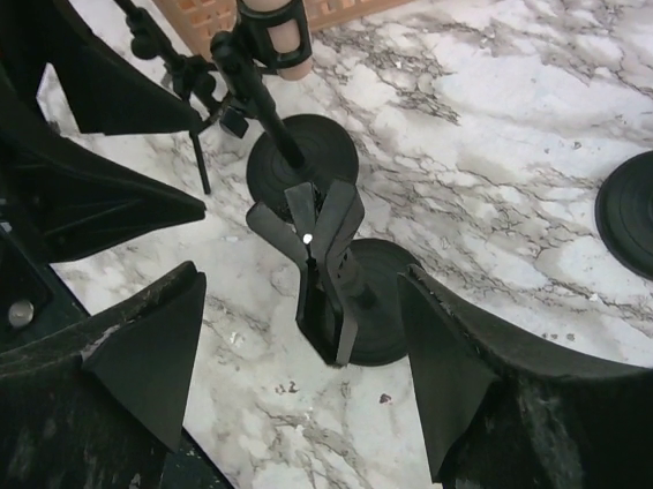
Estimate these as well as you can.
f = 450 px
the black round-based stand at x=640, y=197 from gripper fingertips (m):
0.338
